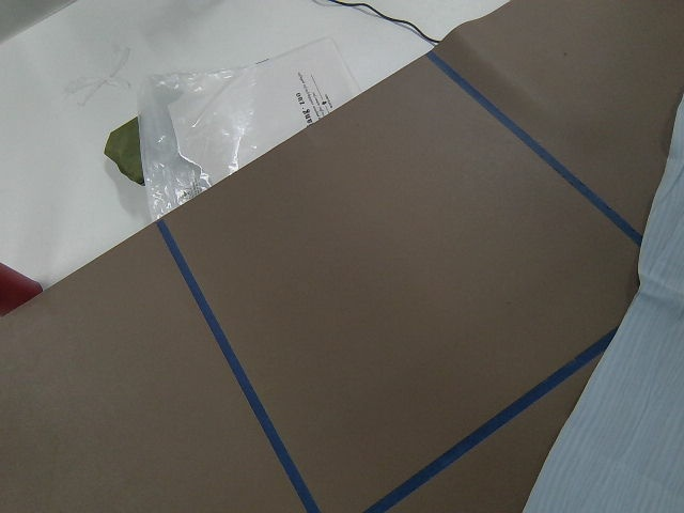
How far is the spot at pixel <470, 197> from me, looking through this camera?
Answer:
54.1 centimeters.
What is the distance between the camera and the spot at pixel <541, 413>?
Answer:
43.9 centimeters.
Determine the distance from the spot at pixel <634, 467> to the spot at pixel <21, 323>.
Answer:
63.6 centimeters.
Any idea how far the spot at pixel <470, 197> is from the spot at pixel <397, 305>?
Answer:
14.7 centimeters.
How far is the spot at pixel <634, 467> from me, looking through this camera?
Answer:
40.7 centimeters.
